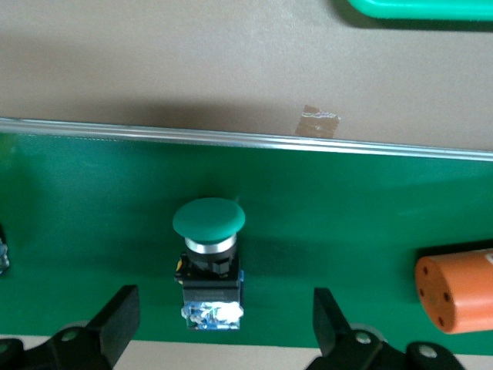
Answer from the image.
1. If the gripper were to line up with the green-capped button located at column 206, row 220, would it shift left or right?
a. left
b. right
a
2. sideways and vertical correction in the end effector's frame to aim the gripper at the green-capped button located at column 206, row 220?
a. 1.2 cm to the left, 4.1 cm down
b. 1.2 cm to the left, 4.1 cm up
b
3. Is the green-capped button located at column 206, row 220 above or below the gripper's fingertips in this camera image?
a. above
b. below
a
